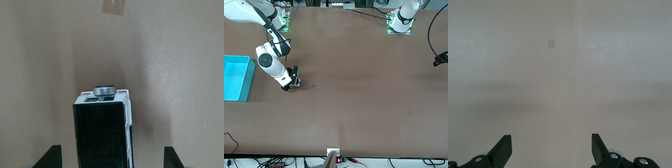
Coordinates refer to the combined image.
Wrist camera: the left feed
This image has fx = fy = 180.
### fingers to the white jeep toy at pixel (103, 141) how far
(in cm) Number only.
3

